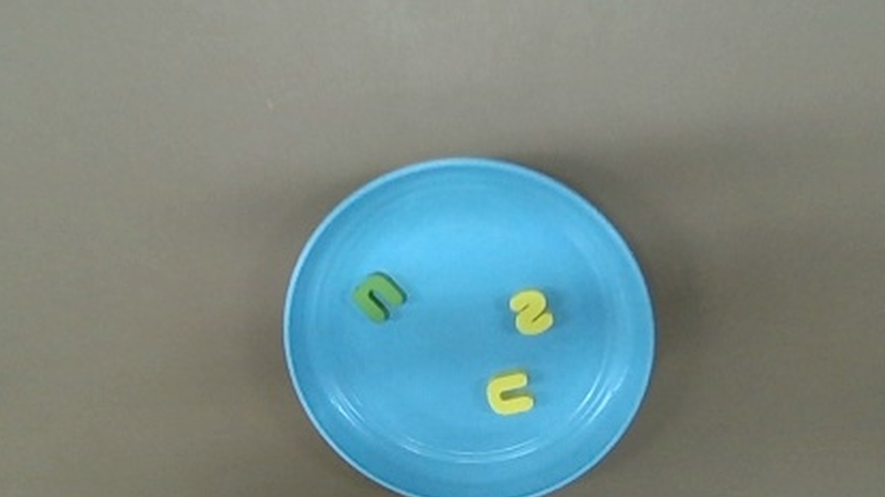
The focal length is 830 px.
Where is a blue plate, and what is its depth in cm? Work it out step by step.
Position in the image: (465, 235)
Edges: (341, 204), (596, 459)
Size in the image = √((596 − 341)² + (459 − 204)²) = 361 px
Physical size ≈ 19.7 cm
Distance = focal length × physical size ÷ size in the image = 830 × 19.7 ÷ 361 = 45.3 cm
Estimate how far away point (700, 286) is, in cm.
45.0
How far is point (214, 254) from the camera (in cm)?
47.4
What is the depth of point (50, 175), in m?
0.47
